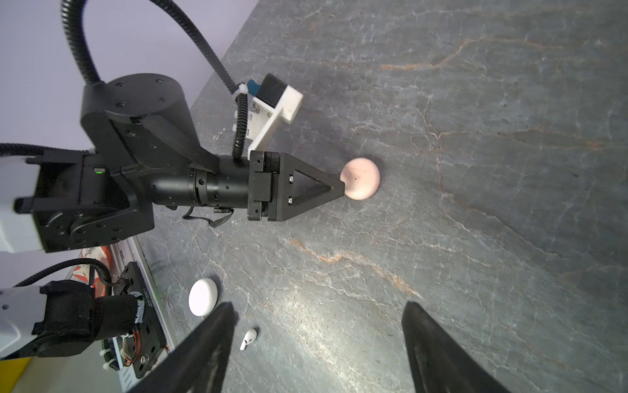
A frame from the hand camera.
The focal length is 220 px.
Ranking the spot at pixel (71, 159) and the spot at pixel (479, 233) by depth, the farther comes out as the spot at pixel (479, 233).
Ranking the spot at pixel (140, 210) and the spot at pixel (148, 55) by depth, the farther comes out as the spot at pixel (148, 55).
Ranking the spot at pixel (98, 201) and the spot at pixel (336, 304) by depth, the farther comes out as the spot at pixel (336, 304).
